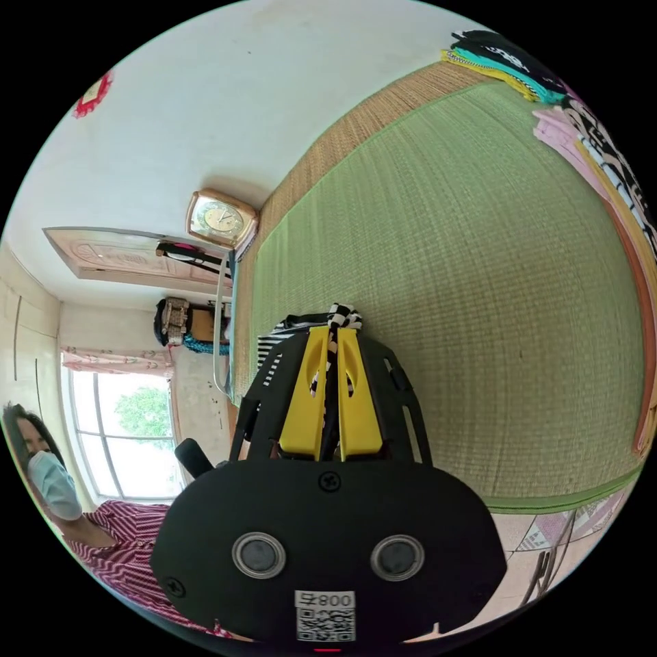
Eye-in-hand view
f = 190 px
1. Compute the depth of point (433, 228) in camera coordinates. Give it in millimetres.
The camera is 295 millimetres from point (433, 228).
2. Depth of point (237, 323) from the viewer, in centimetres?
Depth: 118.1 centimetres.
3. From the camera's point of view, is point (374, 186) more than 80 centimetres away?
no
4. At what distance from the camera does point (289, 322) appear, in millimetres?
Maybe 620 millimetres.
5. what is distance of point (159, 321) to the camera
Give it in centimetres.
Around 205.1 centimetres.
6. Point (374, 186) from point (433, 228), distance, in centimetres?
Around 22.4 centimetres, point to point.
